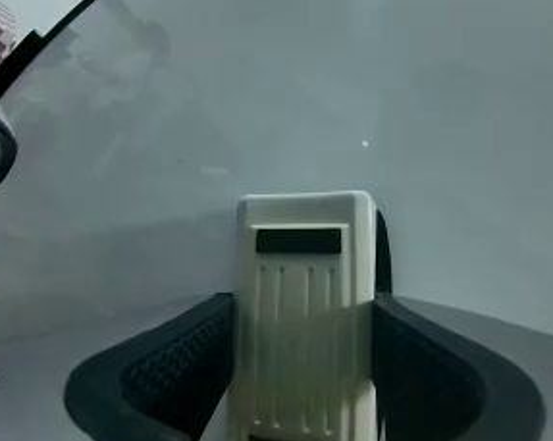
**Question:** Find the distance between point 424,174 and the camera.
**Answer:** 0.131 metres

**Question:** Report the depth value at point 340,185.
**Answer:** 0.141 metres

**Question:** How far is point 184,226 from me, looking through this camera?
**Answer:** 0.160 metres

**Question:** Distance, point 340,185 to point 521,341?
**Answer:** 0.117 metres

